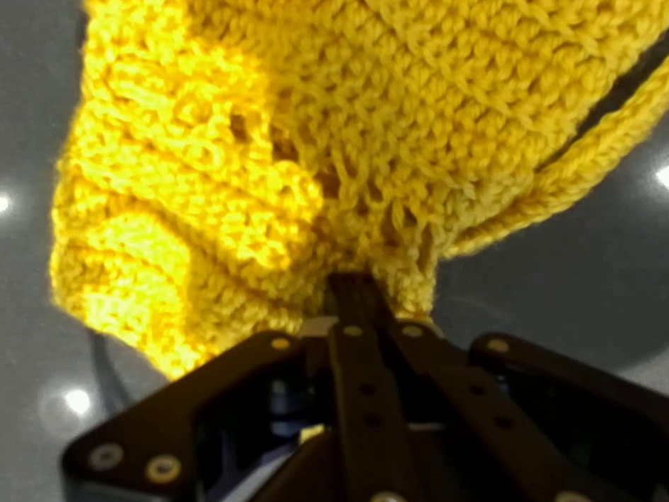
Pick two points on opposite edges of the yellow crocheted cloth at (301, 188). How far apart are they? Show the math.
True size ≈ 16.9 cm
Endpoints: (57, 188), (589, 188)
Size in the image = 589 − 57 = 532 px
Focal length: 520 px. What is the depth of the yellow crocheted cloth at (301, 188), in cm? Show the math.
Depth = focal length × true size ÷ size in the image = 520 × 16.9 ÷ 532 = 16.5 cm
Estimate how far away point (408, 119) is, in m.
0.150
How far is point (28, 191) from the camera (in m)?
0.217
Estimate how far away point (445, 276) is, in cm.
18.6
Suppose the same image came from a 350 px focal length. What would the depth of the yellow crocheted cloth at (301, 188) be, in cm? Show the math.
Depth = focal length × true size ÷ size in the image = 350 × 16.9 ÷ 532 = 11.1 cm
